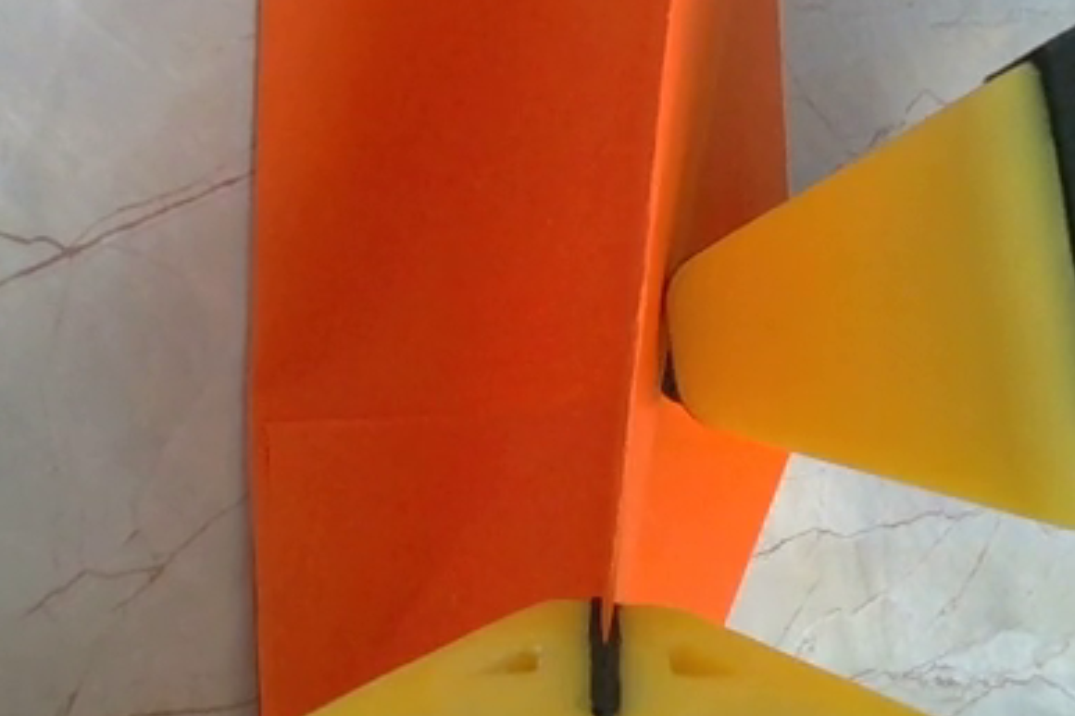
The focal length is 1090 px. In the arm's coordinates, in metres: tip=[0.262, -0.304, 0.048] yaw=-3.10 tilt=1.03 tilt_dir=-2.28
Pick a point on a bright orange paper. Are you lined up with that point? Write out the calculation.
Bright orange paper: pixel (518, 98)
Spot straight below the gripper: (394, 642)
Error right in the image: about 0.014 m
Error up in the image: about 0.062 m
Image right, in the arm's axes = (cos(yaw), sin(yaw)) = (cos(-3.10), sin(-3.10)) = (-0.999, -0.042)
Image up, in the arm's axes = (-sin(yaw), cos(yaw)) = (0.042, -0.999)
Move = error right * image right + error up * image up = 0.014 * (-0.999, -0.042) + 0.062 * (0.042, -0.999) = (-0.011, -0.063) m
Goal = tip + move = (0.262, -0.304) + (-0.011, -0.063) = (0.251, -0.367) m
Distance to move = sqrt((-0.011)^2 + (-0.063)^2) = 0.064 m
Lined up (within 0.02 m)? 0.064 >= 0.02, so no
